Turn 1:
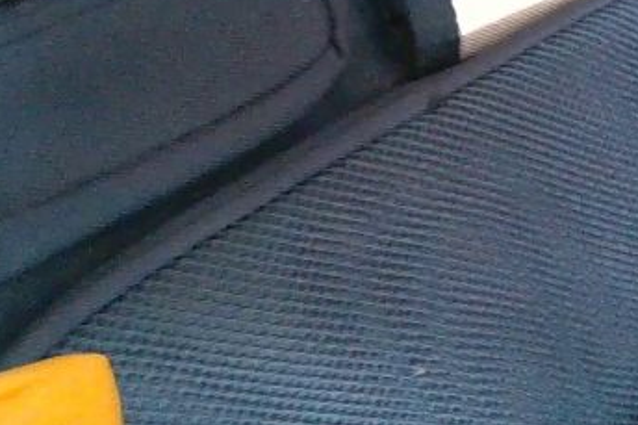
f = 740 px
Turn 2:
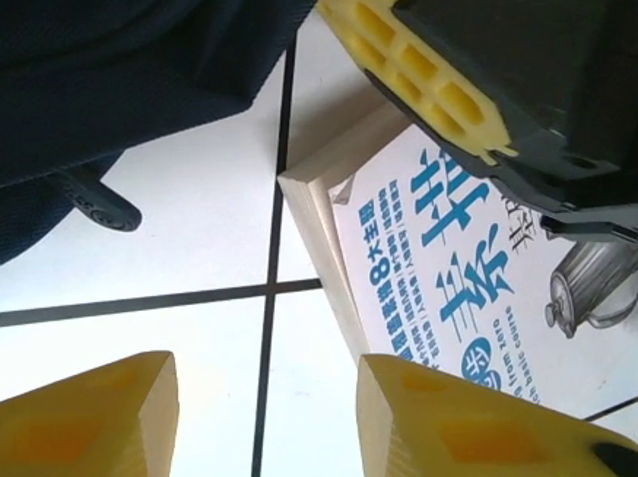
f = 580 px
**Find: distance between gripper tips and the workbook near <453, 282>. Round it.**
6 inches.

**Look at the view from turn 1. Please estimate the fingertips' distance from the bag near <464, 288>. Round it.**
2 inches.

